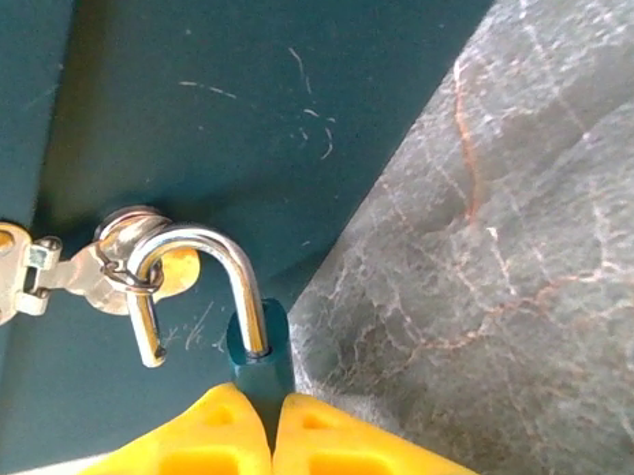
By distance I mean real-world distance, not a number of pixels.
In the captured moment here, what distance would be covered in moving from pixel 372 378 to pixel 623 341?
4.6cm

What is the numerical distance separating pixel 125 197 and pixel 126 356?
1.70 inches

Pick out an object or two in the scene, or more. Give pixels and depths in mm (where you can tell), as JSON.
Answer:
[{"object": "padlock", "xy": [257, 355], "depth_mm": 90}, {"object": "silver shackle", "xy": [205, 266]}]

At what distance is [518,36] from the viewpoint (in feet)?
0.26

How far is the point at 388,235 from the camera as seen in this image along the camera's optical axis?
0.10 meters

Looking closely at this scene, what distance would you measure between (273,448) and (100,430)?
0.07 m

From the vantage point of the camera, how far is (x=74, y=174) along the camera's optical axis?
0.07 m

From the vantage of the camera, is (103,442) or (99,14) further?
(103,442)

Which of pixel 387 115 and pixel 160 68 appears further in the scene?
pixel 387 115

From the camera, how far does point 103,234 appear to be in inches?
3.15

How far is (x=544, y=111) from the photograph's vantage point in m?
0.08

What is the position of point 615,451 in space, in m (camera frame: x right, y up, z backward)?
(0.037, -0.027, -0.070)

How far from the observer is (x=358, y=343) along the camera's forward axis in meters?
0.11

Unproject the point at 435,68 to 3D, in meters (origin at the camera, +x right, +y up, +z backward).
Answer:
(0.019, 0.028, -0.088)

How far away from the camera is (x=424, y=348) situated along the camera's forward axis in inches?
3.68

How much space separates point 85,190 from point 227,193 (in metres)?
0.02

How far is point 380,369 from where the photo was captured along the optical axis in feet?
0.33
